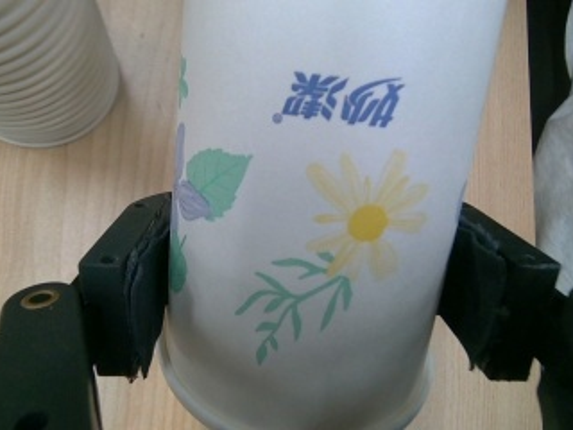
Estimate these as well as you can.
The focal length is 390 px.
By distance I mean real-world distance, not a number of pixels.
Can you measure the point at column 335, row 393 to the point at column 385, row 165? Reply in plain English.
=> The real-world distance between the point at column 335, row 393 and the point at column 385, row 165 is approximately 4.6 cm.
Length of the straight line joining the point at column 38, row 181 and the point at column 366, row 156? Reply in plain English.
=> From the point at column 38, row 181 to the point at column 366, row 156 it is 16.8 cm.
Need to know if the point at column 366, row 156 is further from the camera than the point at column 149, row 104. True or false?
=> false
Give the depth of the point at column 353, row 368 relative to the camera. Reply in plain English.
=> The depth of the point at column 353, row 368 is 7.6 cm.
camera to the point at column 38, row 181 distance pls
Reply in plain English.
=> The photo places the point at column 38, row 181 at a depth of 17.1 cm.
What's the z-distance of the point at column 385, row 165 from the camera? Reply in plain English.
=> The camera sees the point at column 385, row 165 at a depth of 6.3 cm.
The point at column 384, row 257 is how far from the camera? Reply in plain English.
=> By my estimate, the point at column 384, row 257 is 7.0 cm from the camera.
